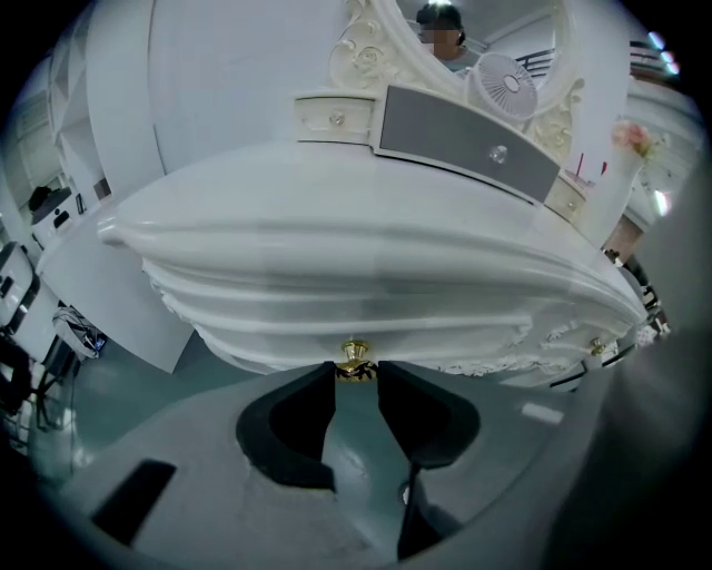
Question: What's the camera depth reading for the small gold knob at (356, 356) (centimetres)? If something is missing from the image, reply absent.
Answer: Around 8.7 cm.

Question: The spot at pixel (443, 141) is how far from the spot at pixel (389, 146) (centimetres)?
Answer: approx 5.3 cm

